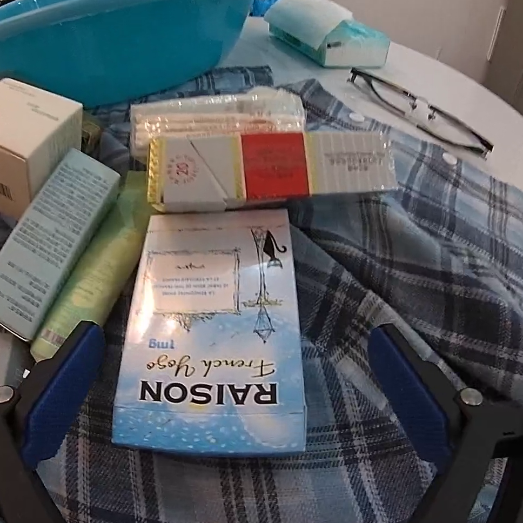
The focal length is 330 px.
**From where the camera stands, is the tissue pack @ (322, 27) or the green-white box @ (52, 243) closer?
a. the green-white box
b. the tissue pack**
a

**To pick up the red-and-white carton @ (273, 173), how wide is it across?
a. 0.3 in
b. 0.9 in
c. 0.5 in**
b

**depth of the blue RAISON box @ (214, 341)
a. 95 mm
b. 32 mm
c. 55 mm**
a

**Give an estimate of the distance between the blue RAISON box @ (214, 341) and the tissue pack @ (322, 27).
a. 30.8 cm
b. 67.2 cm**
a

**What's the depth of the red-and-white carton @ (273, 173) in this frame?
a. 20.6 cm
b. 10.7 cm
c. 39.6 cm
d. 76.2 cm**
b

